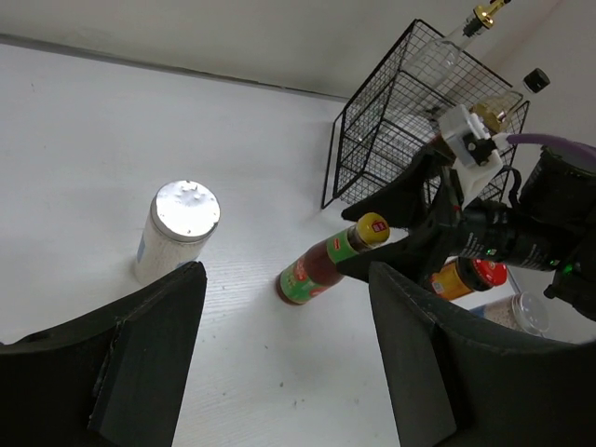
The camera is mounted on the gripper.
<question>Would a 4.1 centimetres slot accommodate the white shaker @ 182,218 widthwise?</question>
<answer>No.</answer>
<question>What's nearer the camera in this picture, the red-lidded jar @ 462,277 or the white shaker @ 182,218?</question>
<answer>white shaker</answer>
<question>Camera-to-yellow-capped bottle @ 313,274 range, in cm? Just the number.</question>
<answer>41.6</answer>
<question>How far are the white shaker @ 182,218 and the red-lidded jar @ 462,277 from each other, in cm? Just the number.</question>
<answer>40.9</answer>
